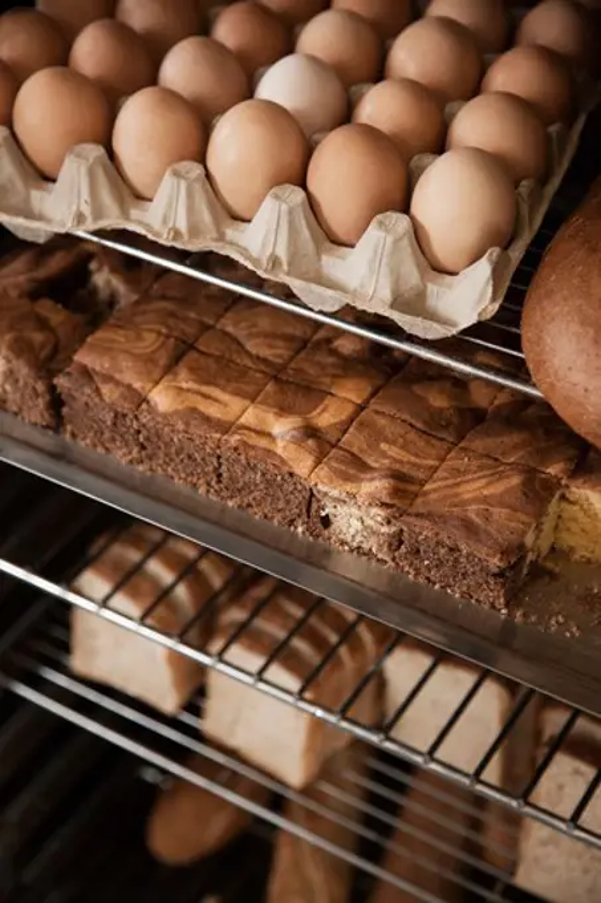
- What's the camera depth reading for the egg @ 463,209?
- 75 centimetres
- In this picture, how far from the camera is the spot at pixel 410,569?
- 79 centimetres
- How far back from the lens is the marble cake @ 324,436?
- 80 centimetres
- Looking at this photo, what's the depth of the spot at pixel 309,35?
- 83 centimetres
- From the camera's point of view, is the spot at pixel 277,498 more than 200 centimetres away? (Y/N)
- N
- need distance the marble cake @ 324,436 to the egg @ 463,209
- 12 centimetres
